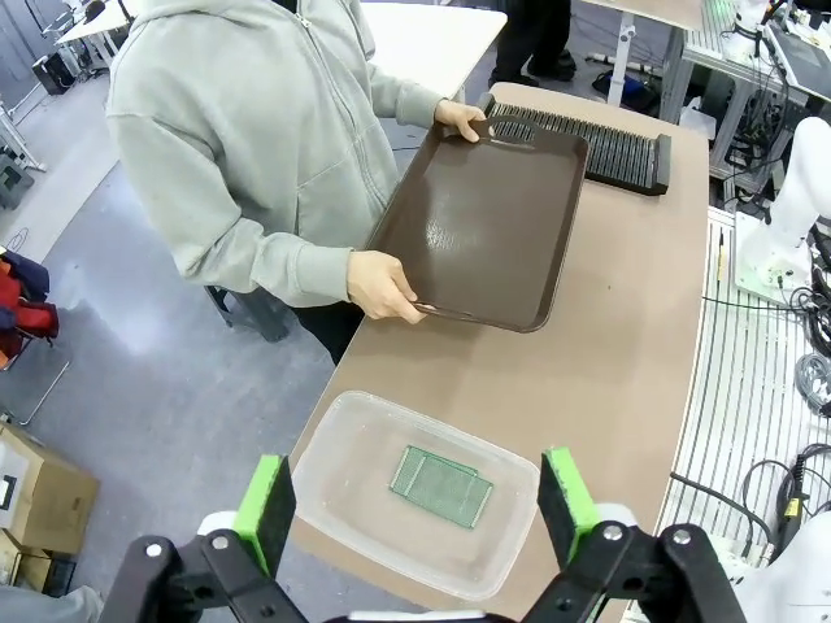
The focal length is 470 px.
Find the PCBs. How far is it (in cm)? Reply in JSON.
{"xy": [442, 487], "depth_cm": 68.8}
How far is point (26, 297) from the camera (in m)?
1.93
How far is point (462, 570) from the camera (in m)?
0.62
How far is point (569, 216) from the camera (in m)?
0.67
